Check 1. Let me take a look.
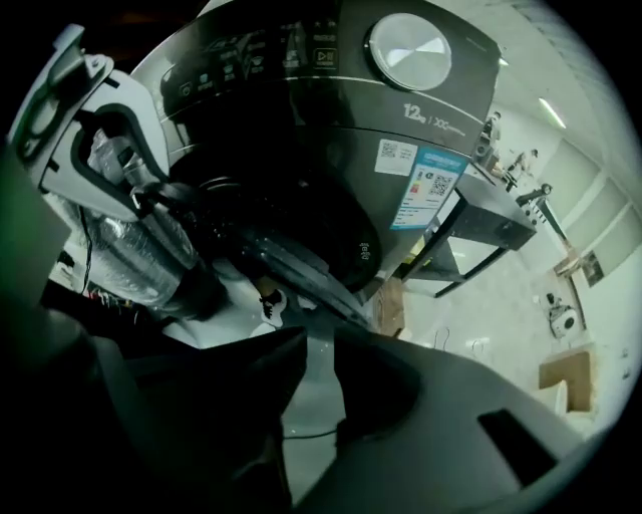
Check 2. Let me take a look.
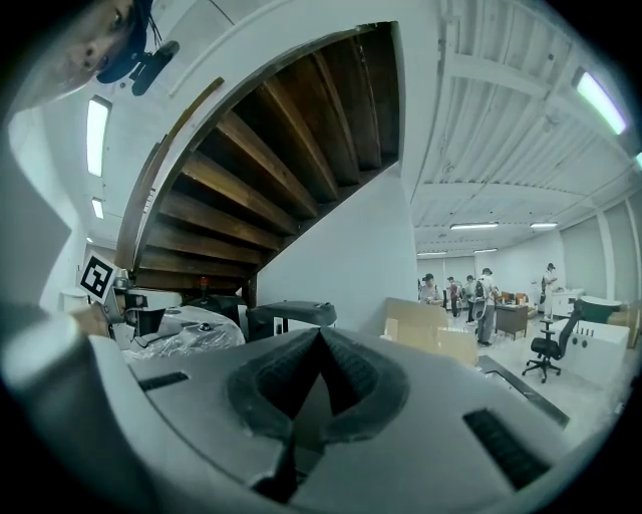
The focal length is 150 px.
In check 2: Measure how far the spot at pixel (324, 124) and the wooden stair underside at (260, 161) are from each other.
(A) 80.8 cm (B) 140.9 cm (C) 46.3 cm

C

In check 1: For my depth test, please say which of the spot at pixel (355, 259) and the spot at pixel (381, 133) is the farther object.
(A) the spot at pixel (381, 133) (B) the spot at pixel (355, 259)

B

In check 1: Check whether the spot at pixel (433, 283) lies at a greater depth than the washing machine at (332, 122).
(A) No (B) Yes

B

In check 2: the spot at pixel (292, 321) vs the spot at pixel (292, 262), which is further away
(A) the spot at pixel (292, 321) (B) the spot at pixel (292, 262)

B

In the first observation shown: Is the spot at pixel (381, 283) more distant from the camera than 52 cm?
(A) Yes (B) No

B

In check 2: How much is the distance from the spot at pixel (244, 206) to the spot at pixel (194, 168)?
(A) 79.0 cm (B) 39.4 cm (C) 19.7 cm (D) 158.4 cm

B

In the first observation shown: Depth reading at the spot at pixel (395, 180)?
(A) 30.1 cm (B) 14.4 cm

B

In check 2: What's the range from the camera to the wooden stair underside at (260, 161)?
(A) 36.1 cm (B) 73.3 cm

B

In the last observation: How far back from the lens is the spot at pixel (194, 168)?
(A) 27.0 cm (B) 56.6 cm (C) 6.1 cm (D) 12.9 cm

B

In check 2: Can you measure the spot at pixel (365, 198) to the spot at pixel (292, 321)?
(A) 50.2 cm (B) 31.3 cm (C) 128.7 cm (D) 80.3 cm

C

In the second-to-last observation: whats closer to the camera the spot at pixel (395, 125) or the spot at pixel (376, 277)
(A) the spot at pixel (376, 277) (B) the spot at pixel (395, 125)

B

